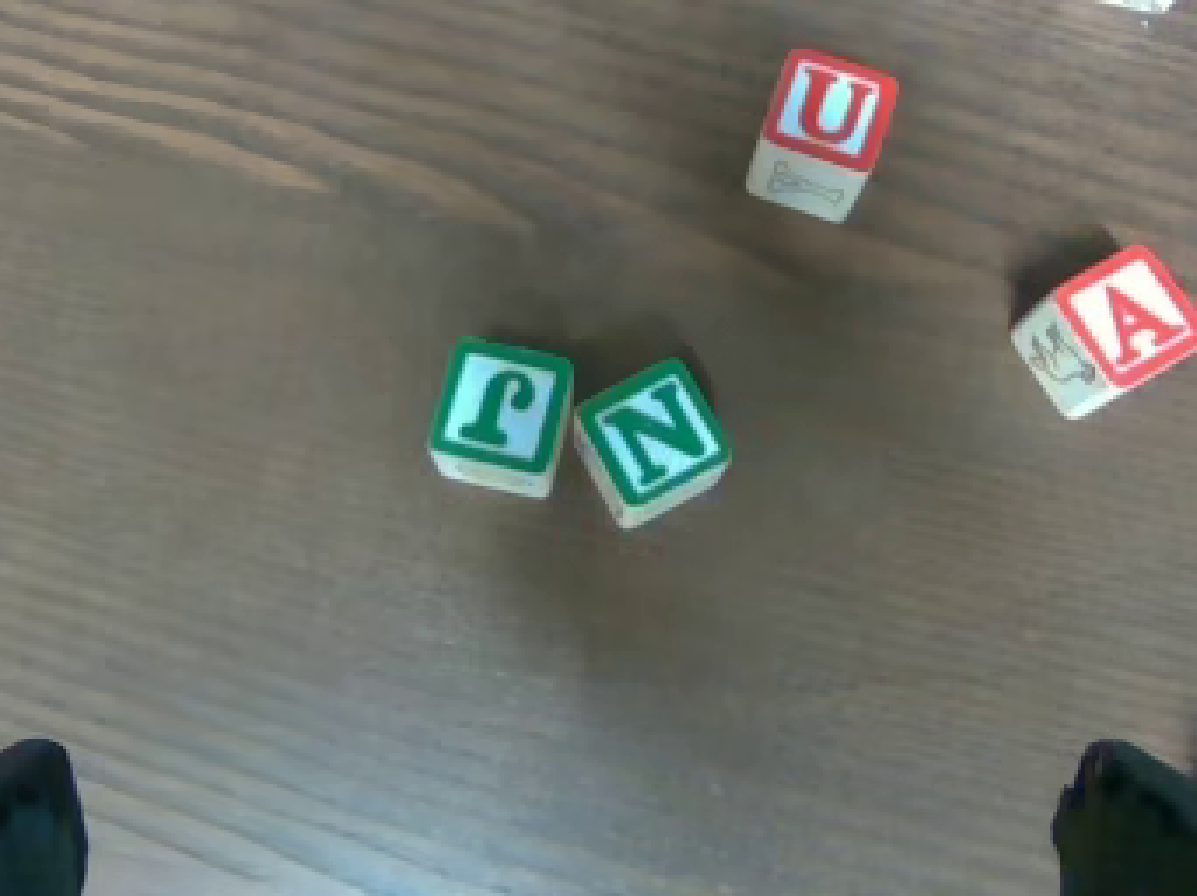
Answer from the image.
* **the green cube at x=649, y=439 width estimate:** 1.3 in
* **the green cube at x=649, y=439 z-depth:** 10.7 in
